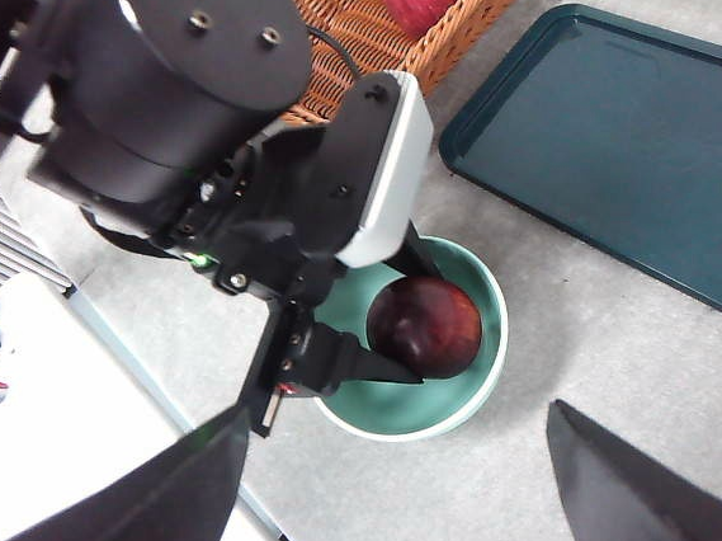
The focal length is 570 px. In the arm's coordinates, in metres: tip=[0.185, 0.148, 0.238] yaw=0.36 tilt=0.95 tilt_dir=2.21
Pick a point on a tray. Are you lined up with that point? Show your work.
Tray: pixel (642, 144)
Spot straight below the gripper: (547, 538)
Offset right in the picture ~ 0.092 m
Offset up in the picture ~ 0.231 m
Picture right, in the arm's axes = (cos(yaw), sin(yaw)) = (cos(0.36), sin(0.36)) = (0.936, 0.352)
Picture up, in the arm's axes = (-sin(yaw), cos(yaw)) = (-0.352, 0.936)
Move = offset right * picture right + offset up * picture up = 0.092 * (0.936, 0.352) + 0.231 * (-0.352, 0.936) = (0.005, 0.249) m
Goal = tip + move = (0.185, 0.148) + (0.005, 0.249) = (0.190, 0.397) m
Length of the move = sqrt(0.005**2 + 0.249**2) = 0.249 m
Lined up (within 0.02 m)? 0.249 >= 0.02, so no
